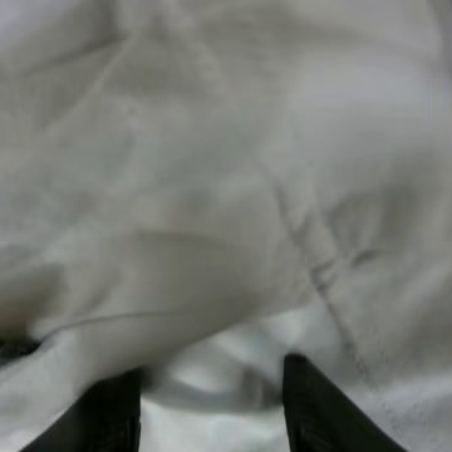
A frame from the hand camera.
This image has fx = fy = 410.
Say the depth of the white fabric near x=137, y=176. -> 7.5 cm
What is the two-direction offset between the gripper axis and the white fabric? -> 1.5 cm to the left; 4.8 cm up
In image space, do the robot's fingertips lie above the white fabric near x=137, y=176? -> no
